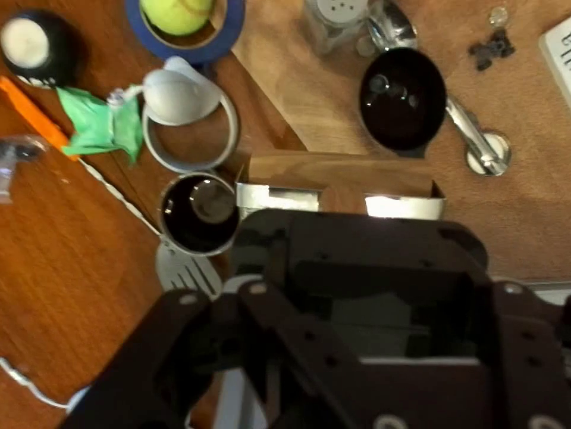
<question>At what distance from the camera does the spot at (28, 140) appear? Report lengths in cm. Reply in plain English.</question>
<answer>44.5 cm.</answer>
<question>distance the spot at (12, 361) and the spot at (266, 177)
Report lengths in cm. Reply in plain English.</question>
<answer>Best guess: 41.3 cm.</answer>
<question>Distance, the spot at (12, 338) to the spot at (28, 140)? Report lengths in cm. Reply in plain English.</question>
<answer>I get 22.3 cm.</answer>
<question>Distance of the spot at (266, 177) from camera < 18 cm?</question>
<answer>no</answer>
